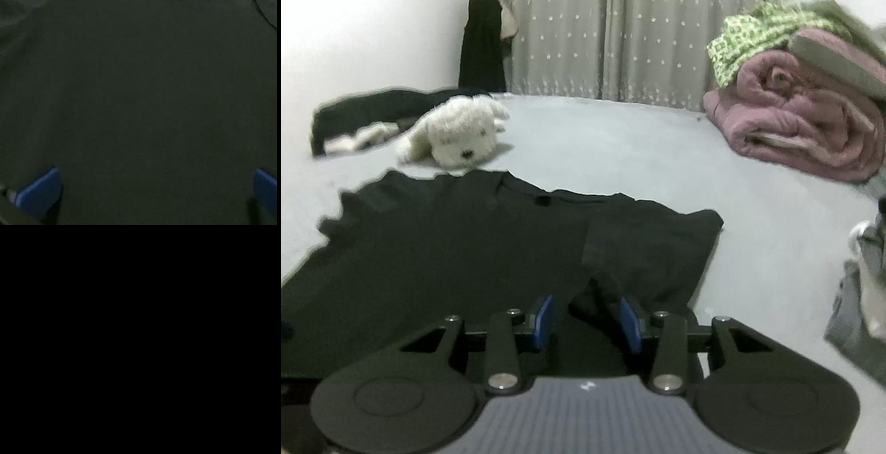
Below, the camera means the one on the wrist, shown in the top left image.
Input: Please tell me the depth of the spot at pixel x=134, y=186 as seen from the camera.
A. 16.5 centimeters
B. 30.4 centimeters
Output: A
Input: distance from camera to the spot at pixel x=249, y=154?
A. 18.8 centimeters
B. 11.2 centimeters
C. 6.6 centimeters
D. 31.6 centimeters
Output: A
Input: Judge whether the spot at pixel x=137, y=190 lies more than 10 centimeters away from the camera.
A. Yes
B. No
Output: A
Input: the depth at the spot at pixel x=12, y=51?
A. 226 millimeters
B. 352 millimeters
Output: A
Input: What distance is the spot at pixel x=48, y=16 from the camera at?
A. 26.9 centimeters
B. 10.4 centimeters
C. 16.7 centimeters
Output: A
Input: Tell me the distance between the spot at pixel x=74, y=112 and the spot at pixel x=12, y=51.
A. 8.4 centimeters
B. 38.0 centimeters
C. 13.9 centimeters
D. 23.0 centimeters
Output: A
